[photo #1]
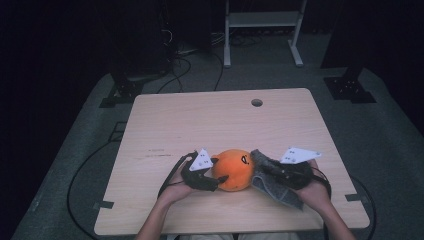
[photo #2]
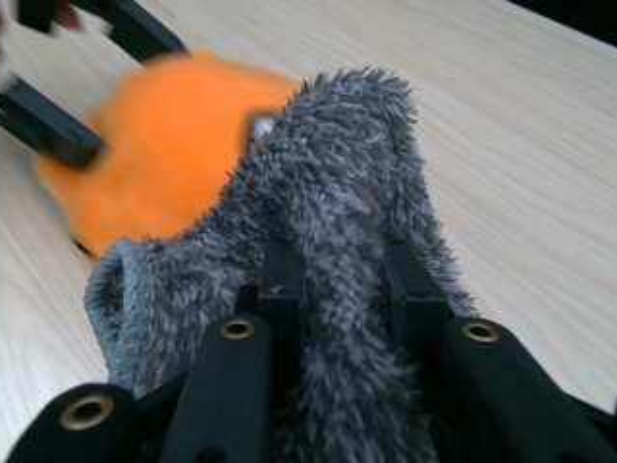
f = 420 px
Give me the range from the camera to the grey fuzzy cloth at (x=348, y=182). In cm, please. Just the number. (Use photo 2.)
9.4
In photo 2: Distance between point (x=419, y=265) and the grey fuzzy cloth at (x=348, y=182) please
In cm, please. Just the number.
2.4
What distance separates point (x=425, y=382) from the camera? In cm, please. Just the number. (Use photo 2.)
7.9
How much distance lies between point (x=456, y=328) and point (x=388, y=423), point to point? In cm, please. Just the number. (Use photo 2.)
2.1
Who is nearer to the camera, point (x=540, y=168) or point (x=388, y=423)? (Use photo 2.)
point (x=388, y=423)
